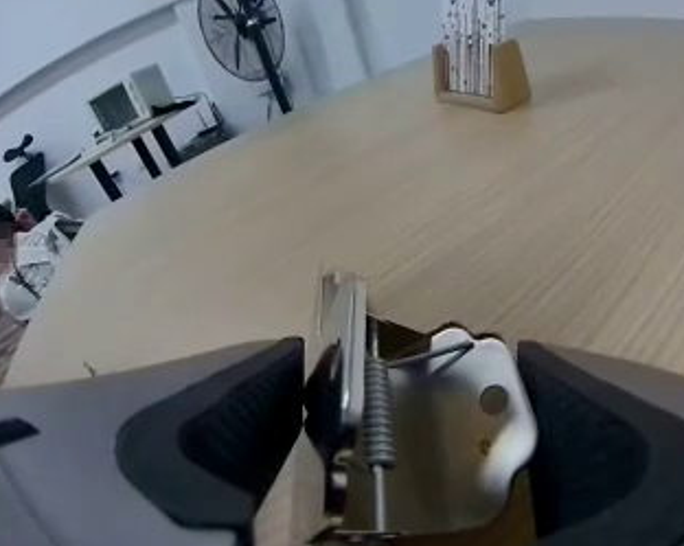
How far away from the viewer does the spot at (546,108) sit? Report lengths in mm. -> 221
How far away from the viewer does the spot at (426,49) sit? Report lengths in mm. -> 943
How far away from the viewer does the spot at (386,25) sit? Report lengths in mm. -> 1045
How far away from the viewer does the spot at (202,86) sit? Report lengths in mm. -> 2407
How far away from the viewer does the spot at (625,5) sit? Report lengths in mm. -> 335
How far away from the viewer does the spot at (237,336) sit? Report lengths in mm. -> 180
